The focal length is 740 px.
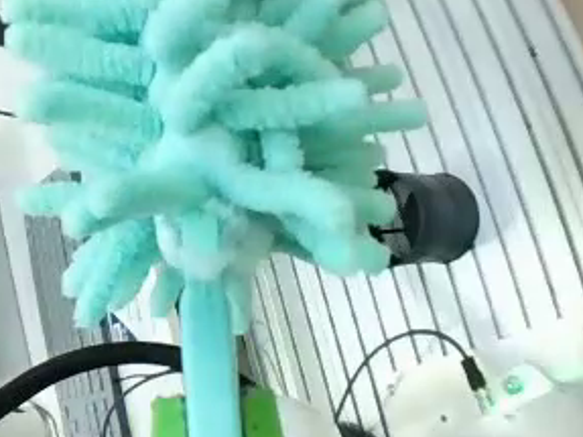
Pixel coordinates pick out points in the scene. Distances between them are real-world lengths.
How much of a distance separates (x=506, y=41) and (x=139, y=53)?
0.441 metres

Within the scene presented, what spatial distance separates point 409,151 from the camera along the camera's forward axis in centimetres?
57.8

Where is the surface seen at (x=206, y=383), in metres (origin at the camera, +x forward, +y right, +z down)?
(0.123, -0.014, 0.028)

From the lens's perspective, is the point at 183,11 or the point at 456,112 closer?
the point at 183,11

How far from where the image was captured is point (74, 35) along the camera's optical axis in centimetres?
12.1

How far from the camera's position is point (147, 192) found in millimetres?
111

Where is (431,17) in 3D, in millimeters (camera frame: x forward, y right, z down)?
(563, 113, -156)

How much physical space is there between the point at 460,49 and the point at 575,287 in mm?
195

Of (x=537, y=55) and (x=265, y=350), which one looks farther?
(x=265, y=350)

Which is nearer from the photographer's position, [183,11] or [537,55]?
[183,11]

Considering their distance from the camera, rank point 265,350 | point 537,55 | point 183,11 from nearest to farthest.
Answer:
1. point 183,11
2. point 537,55
3. point 265,350

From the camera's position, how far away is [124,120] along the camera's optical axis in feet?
0.382

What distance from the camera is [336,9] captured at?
0.126 meters

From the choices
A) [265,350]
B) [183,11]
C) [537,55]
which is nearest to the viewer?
[183,11]

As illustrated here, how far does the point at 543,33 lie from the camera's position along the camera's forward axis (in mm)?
484

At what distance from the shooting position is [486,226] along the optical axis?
1.715 feet

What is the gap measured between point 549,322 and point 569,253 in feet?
0.161

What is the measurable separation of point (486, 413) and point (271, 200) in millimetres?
438

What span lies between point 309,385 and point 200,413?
55.4 cm

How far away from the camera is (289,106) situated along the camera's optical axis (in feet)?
0.377

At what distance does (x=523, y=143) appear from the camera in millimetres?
501

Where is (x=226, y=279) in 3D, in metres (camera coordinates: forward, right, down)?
(0.123, -0.011, 0.010)

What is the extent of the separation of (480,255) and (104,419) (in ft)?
1.549
